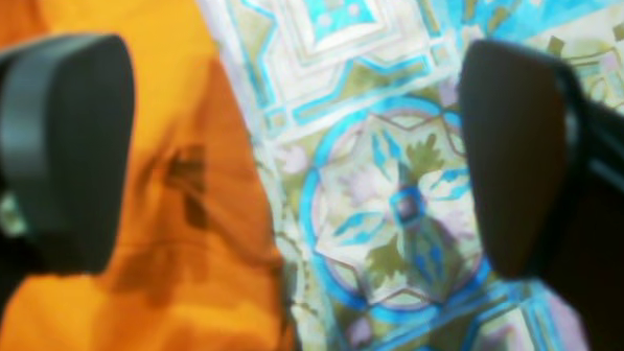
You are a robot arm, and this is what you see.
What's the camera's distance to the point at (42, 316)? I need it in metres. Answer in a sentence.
The point at (42, 316) has a depth from the camera of 0.202 meters.
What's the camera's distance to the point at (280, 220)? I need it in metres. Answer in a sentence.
The point at (280, 220) has a depth from the camera of 0.226 meters.
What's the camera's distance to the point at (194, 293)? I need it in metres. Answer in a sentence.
The point at (194, 293) has a depth from the camera of 0.210 meters.
